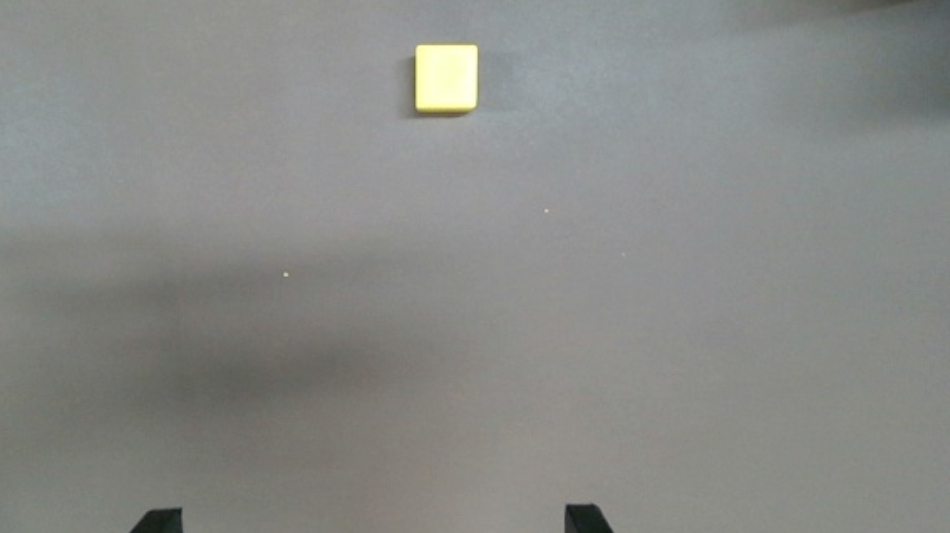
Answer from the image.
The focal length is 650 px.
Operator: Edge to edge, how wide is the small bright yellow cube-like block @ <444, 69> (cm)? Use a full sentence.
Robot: A grasp on the small bright yellow cube-like block @ <444, 69> requires a jaw opening of about 4.9 cm.
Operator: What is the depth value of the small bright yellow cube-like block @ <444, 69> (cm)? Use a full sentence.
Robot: The small bright yellow cube-like block @ <444, 69> is at a depth of 52.1 cm.
